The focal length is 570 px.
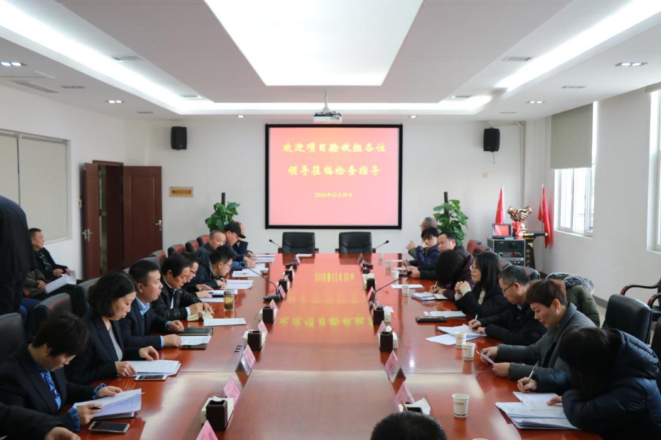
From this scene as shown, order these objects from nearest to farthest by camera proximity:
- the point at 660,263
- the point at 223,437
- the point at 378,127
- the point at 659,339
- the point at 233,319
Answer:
the point at 223,437
the point at 659,339
the point at 233,319
the point at 660,263
the point at 378,127

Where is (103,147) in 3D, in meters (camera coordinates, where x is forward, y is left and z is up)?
(9.20, 3.66, 1.16)

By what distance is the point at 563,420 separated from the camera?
2193 mm

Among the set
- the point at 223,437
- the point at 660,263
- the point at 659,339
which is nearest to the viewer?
the point at 223,437

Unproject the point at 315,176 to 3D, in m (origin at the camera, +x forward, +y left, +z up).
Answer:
(10.18, 0.26, 0.78)

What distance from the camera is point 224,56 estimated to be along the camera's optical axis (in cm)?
531

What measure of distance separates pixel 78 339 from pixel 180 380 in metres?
0.67

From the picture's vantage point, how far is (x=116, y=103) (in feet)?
26.0

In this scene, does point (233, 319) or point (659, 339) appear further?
point (233, 319)

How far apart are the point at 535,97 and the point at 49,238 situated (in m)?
6.65

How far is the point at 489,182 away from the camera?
1018 centimetres

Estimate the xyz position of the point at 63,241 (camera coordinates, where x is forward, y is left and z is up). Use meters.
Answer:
(8.02, 3.75, -0.31)

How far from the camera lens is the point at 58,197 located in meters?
7.89

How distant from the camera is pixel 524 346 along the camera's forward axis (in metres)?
3.17

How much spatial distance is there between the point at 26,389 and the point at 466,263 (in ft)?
11.7

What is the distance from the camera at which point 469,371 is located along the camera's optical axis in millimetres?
2832

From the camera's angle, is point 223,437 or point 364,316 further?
point 364,316

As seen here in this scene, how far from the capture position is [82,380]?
2615mm

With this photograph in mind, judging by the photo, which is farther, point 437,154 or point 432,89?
point 437,154

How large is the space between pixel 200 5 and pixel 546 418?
3.16 meters

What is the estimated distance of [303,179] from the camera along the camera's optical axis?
400 inches

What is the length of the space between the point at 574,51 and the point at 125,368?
5098mm

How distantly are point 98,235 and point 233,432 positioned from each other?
769 cm
